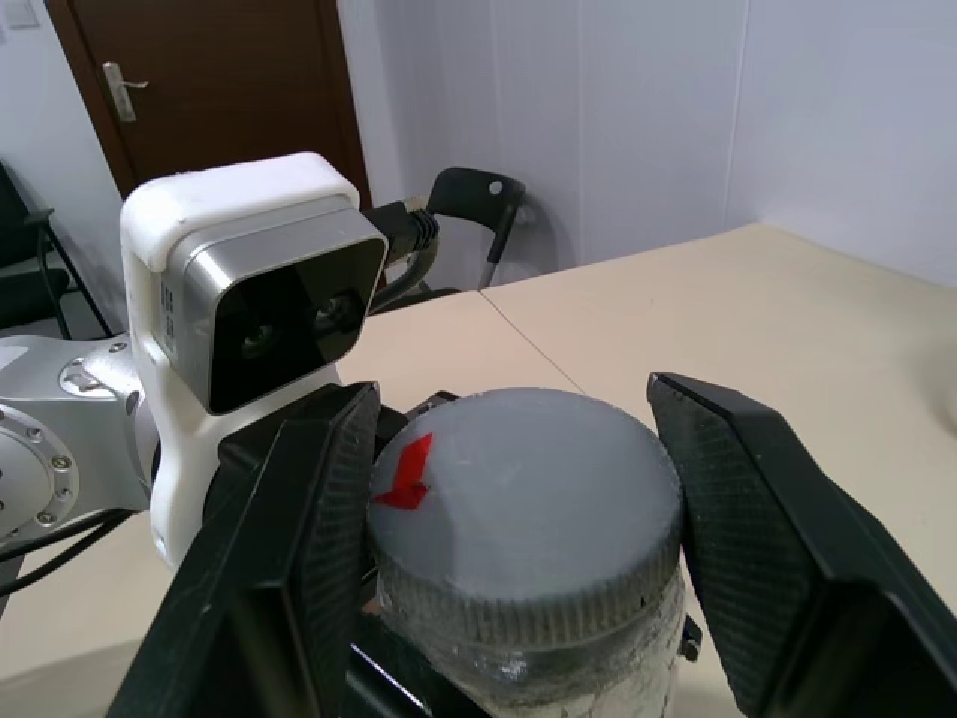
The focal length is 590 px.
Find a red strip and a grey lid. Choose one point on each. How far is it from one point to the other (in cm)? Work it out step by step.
Red strip: at (407, 494), depth ~ 8.8 cm
Grey lid: at (540, 539), depth ~ 7.8 cm
Difference in the image plane ~ 1.9 cm
Depth difference = 8.8 - 7.8 = 1.0 cm
Distance = sqrt(difference in the image plane**2 + depth difference**2) = sqrt(1.9**2 + 1.0**2) = 2.1 cm
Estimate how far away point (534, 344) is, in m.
0.580
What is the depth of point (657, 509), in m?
0.082
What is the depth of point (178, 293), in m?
0.109
